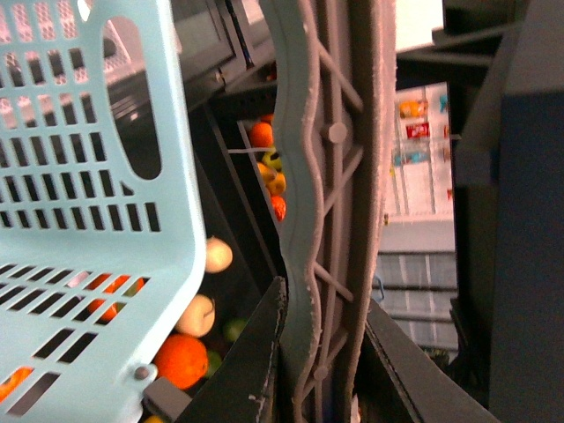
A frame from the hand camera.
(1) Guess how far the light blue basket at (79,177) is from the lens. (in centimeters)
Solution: 27.3
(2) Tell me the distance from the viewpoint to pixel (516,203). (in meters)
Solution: 0.259
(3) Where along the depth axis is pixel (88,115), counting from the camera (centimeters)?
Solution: 26.2
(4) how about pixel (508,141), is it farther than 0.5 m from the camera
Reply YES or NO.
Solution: NO.
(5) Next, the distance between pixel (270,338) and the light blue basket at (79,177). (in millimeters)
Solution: 262
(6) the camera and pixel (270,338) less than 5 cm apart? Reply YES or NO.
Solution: NO.
